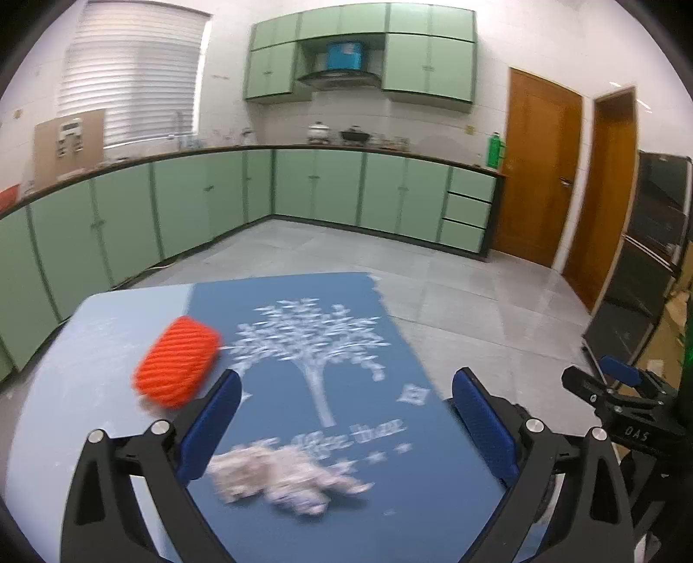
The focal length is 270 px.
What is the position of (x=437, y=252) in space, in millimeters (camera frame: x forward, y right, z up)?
(2125, 758, 354)

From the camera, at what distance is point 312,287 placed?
1.457 ft

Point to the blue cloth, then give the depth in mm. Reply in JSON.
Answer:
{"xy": [329, 432], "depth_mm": 221}

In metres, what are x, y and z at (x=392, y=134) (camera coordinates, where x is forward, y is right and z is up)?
(2.269, 0.454, 1.597)

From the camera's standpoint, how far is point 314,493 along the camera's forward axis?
15.0 centimetres

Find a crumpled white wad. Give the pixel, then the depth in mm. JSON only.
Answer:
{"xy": [281, 476], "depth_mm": 147}

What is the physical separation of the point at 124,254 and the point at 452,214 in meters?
2.384

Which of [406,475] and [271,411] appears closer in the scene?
[406,475]

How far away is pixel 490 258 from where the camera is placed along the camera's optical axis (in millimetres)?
2152

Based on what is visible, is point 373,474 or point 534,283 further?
point 534,283

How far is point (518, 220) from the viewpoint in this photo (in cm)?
220.5

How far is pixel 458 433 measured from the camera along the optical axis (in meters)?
0.220

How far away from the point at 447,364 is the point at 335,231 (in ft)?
5.544

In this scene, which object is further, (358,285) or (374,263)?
(374,263)

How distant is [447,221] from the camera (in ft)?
6.645

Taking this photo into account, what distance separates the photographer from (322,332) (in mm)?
346

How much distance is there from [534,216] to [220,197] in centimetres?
292.0

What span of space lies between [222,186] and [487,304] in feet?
6.833

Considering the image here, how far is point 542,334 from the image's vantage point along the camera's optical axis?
3.966 feet
